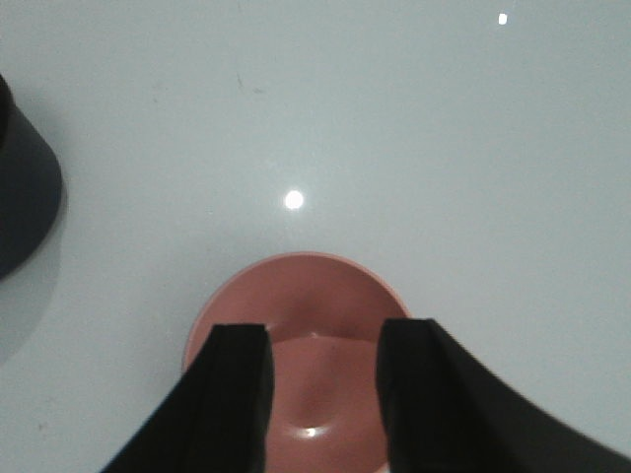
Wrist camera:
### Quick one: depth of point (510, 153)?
0.404 m

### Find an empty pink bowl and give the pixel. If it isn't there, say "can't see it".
(297, 290)

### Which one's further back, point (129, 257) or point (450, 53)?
point (450, 53)

